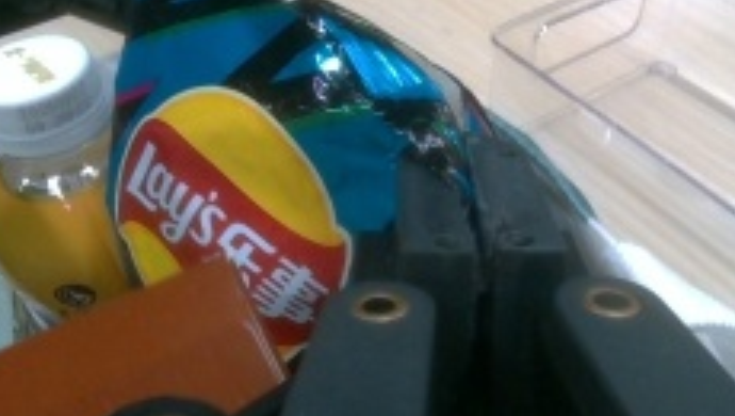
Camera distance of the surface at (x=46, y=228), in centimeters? 17.8 centimeters
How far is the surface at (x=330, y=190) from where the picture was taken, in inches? 4.3 inches
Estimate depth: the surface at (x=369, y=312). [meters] 0.072 meters
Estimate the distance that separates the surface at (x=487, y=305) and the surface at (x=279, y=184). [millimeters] 46 millimeters
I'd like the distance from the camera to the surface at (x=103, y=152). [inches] 7.0 inches
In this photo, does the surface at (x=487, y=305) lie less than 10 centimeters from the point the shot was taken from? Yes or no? yes
